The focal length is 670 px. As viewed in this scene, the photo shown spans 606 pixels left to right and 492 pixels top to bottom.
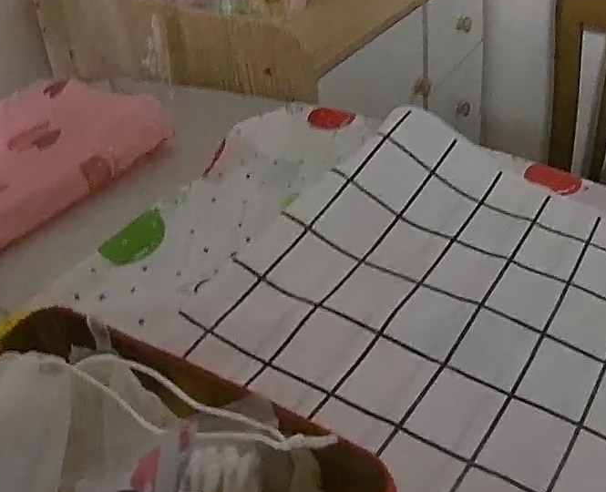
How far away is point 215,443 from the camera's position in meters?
0.22

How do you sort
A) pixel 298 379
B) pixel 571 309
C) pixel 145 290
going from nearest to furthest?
1. pixel 298 379
2. pixel 571 309
3. pixel 145 290

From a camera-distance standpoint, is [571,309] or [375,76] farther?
[375,76]

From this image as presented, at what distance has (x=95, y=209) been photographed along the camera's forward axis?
47.9 centimetres

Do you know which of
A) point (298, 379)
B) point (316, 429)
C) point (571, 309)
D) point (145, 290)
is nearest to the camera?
point (316, 429)

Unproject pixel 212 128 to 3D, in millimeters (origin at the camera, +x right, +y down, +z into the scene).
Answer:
(-74, -100, 567)

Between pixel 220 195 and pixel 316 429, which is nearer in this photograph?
pixel 316 429

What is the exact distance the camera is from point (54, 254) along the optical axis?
1.440 ft

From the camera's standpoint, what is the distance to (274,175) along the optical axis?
0.49 metres

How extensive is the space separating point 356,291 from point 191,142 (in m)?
0.23

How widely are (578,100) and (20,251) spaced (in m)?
0.91

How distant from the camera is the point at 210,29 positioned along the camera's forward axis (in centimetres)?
61.8

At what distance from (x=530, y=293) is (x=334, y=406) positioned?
141 millimetres

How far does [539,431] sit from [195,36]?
47.9cm

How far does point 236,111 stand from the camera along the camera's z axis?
1.944 ft

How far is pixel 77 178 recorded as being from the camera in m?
0.48

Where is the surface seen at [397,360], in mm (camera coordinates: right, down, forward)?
(50, 58, 347)

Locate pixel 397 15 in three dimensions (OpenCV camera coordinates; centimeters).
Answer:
(11.7, -26.5, 75.0)

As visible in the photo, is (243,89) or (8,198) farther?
(243,89)

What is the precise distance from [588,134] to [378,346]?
86.6 centimetres

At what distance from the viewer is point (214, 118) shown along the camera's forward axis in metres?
0.58

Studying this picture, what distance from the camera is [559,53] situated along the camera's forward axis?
0.99 meters

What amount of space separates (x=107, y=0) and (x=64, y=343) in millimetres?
460
